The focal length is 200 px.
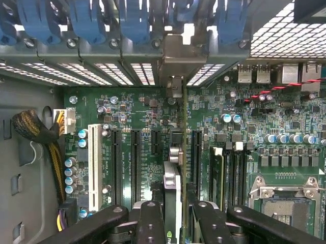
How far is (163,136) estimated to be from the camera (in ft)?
0.675

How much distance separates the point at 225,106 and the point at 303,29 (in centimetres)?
10.0

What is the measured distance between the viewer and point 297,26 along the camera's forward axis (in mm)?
108

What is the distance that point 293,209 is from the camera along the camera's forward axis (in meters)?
0.208

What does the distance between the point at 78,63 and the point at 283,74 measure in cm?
16.8

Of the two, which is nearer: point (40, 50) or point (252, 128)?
point (40, 50)

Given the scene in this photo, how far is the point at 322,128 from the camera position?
0.205 meters

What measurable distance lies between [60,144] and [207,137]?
0.148 m

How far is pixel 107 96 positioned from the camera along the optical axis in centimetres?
20.4

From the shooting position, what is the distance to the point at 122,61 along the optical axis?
4.17 inches

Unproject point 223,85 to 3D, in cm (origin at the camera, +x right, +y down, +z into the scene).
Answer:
(6.1, -3.9, 20.2)

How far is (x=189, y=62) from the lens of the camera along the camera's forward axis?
98mm

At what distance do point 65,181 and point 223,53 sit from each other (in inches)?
7.37

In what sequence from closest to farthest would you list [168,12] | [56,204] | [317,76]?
[168,12]
[317,76]
[56,204]

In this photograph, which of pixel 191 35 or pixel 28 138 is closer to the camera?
pixel 191 35

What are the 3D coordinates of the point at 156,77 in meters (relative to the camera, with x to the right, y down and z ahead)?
(-0.004, -0.036, 0.153)

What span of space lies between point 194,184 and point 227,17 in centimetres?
16.3

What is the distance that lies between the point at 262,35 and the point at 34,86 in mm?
176

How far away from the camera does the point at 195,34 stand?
95 mm

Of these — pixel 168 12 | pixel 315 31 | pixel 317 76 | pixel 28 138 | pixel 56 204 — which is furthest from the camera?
pixel 56 204

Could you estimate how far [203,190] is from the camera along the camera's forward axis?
8.15 inches

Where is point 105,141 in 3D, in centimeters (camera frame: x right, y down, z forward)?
(-5.8, 1.8, 20.4)

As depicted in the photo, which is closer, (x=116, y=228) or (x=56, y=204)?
(x=116, y=228)
